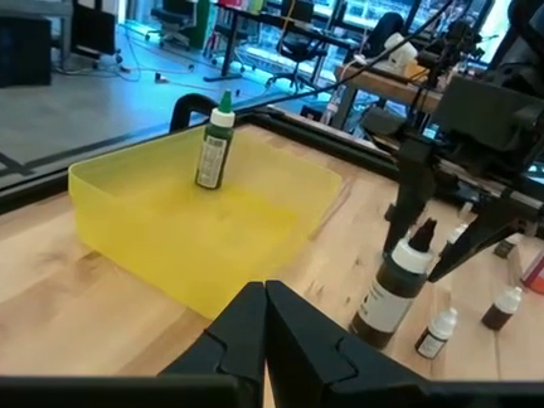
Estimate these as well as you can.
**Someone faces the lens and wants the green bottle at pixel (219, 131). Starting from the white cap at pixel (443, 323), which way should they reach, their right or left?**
right

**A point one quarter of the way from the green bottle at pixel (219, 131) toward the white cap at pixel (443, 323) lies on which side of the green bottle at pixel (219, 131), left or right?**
right

